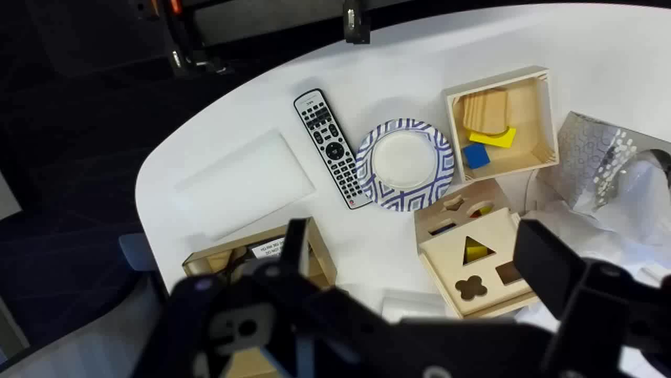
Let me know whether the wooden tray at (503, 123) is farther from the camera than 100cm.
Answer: Nope.
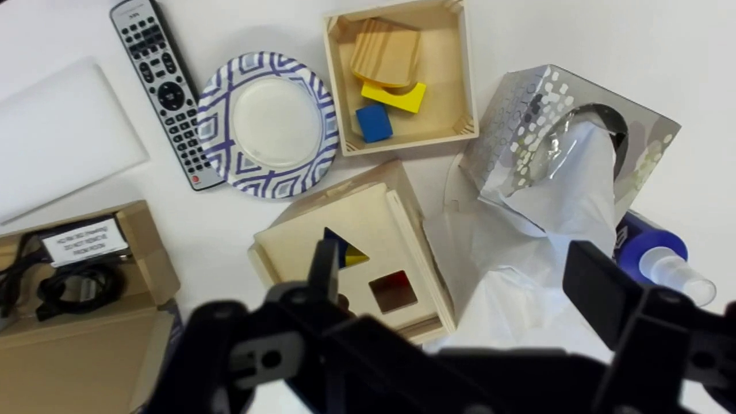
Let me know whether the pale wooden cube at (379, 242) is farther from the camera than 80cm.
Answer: Nope.
